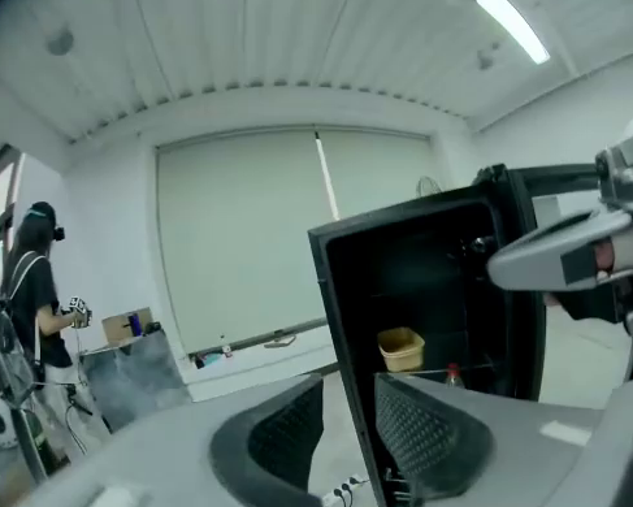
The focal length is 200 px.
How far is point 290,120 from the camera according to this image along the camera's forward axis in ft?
6.49

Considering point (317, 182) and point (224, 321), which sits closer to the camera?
point (224, 321)

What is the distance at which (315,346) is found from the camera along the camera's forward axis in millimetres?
1677

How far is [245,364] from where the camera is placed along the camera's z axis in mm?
1506

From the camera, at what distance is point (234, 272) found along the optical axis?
1.77 m

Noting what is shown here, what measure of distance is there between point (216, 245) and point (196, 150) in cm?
102.5

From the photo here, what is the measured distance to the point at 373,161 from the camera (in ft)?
7.23

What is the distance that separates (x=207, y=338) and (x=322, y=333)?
3.677 ft

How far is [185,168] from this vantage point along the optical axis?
1.77m

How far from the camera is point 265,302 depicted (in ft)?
5.91

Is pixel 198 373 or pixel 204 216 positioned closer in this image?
pixel 198 373

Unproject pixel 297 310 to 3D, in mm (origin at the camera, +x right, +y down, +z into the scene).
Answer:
(-197, 546, 1861)

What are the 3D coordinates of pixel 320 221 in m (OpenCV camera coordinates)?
(0.037, -0.323, 1.994)

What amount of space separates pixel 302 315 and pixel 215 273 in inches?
35.75

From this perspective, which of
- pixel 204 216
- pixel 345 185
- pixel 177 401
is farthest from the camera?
pixel 345 185

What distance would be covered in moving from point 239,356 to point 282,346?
0.41 m

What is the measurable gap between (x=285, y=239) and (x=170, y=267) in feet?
3.64

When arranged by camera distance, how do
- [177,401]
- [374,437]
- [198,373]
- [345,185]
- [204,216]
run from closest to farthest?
[374,437], [177,401], [198,373], [204,216], [345,185]

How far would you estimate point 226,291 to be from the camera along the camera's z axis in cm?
173.6

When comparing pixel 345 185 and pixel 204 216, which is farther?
pixel 345 185

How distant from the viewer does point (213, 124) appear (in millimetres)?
1753

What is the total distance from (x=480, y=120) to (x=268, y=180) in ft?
10.71

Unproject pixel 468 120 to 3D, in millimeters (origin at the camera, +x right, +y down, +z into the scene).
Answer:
(2333, -2274, 2353)
